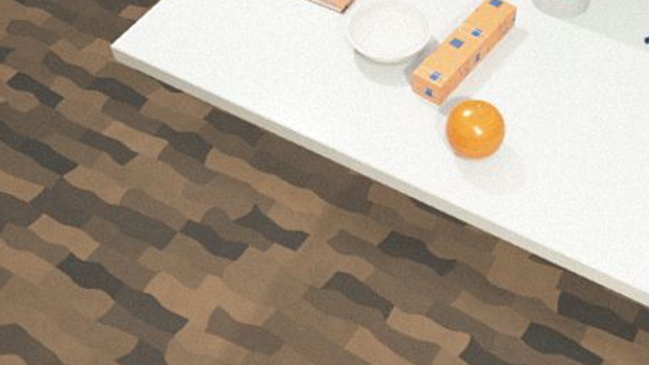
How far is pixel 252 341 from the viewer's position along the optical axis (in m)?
1.868

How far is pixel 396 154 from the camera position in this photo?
104.2 cm

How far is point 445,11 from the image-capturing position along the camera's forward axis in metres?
1.185

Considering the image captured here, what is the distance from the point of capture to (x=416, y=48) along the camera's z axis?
1.129 metres

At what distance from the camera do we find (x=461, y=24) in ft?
3.662
